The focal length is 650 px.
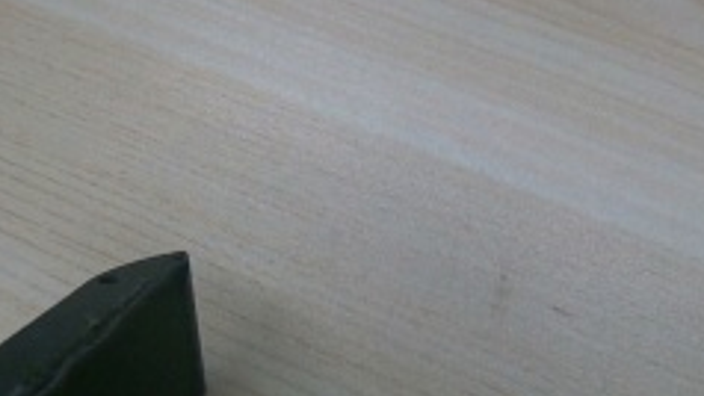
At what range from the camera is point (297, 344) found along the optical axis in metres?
0.104

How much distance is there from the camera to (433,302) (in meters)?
0.103

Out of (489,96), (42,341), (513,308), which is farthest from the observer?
(489,96)

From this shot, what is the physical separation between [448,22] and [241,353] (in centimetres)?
7.6

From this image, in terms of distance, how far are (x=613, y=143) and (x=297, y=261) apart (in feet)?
0.199

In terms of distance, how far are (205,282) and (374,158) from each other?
36 millimetres

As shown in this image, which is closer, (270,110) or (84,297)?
(84,297)

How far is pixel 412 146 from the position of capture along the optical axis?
119 millimetres

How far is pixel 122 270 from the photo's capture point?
82 millimetres

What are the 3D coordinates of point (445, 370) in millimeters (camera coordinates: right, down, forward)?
(15, 27, 98)

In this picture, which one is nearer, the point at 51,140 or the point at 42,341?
the point at 42,341

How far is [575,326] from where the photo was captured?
98 millimetres

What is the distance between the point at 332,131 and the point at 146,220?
0.119ft

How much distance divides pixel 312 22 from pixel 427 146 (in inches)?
1.53

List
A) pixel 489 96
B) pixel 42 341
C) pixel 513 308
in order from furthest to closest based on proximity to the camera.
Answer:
pixel 489 96
pixel 513 308
pixel 42 341

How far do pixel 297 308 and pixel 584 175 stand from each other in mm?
55

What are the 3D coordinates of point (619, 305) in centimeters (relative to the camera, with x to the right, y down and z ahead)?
(4.3, 1.7, 9.8)

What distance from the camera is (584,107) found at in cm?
11.8

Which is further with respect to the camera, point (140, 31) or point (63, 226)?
point (140, 31)

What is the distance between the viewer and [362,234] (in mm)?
111

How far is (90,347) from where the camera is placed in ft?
0.217

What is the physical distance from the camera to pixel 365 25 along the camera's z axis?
13.4cm

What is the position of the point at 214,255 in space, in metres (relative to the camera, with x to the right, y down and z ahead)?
(-0.023, 0.010, 0.113)
